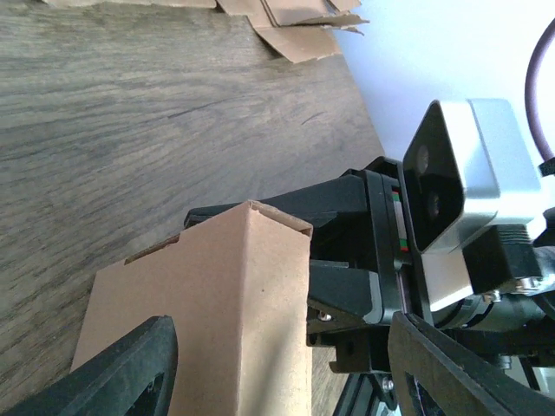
Q1. Give the along-axis distance from the fingertip plane to the box at [228, 277]. Report lengths in mm. A rough figure will do. Answer in JSON.
A1. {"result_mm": 10}

Q2. Give the vertical distance between the gripper's pointing direction and the box at [228, 277] in the hand-mounted camera view. Report lengths in mm. A rough figure will do. Answer in JSON. Positive means up.
A2. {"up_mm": 12}

Q3. So is the box at [228, 277] left of the fingers, or right of them? Answer in JSON.
A3. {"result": "left"}

